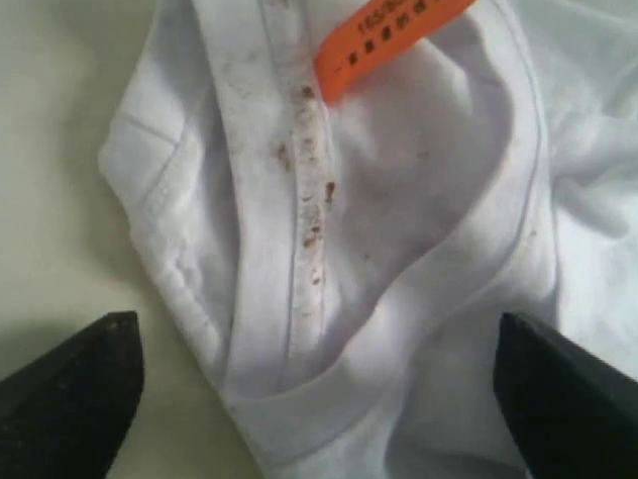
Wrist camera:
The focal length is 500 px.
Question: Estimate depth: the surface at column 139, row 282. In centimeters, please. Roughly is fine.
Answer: 13 cm

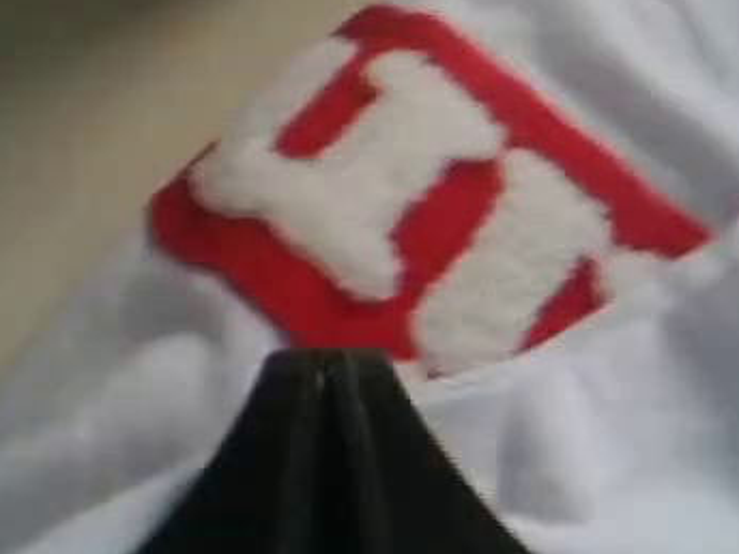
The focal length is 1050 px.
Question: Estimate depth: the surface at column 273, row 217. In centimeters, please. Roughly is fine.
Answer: 17 cm

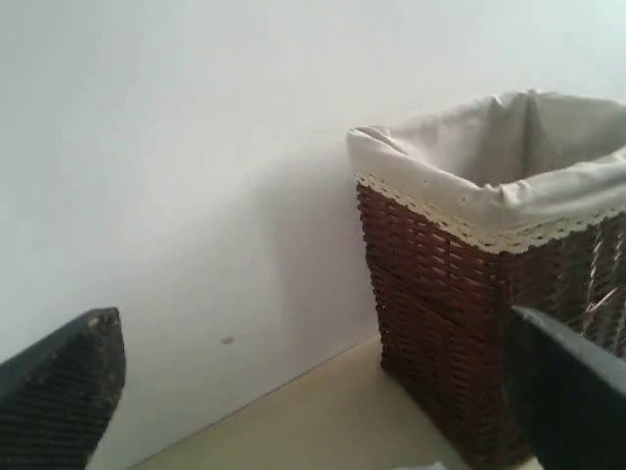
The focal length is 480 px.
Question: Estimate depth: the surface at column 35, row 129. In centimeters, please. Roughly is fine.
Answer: 45 cm

